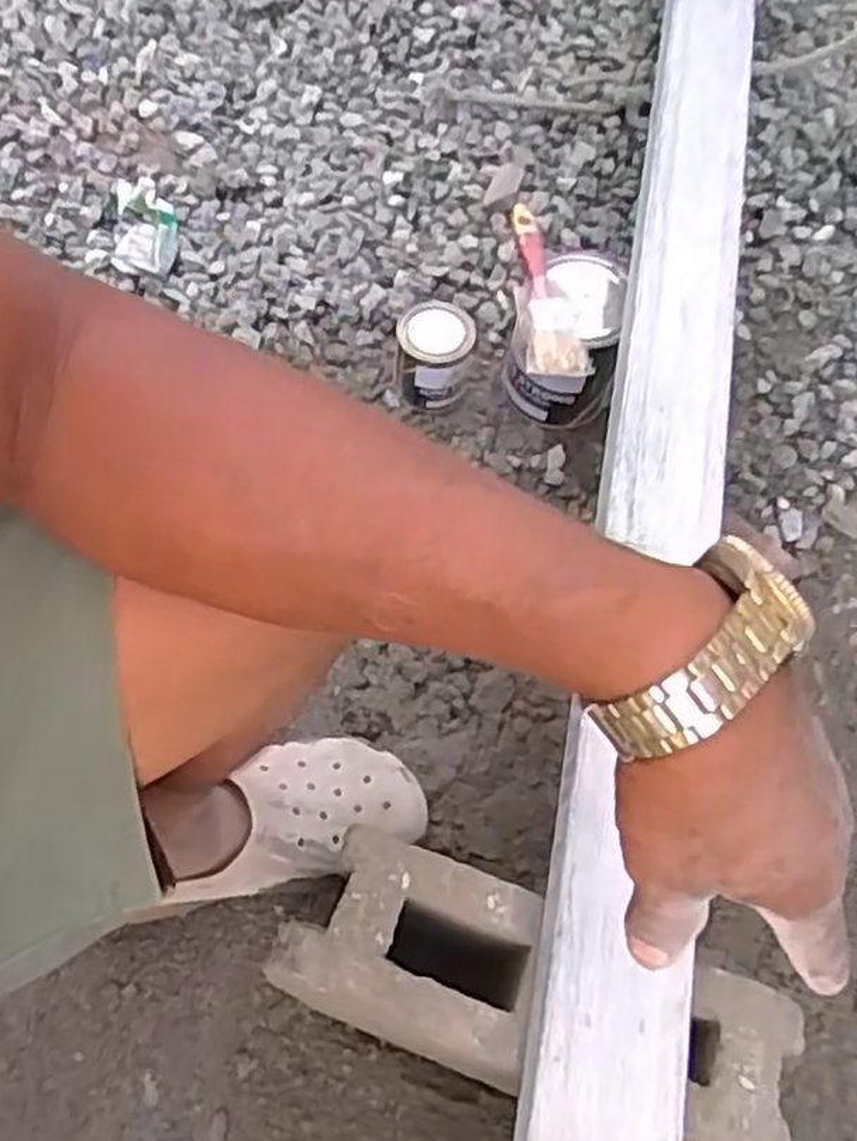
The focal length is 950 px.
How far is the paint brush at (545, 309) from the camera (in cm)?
82.1
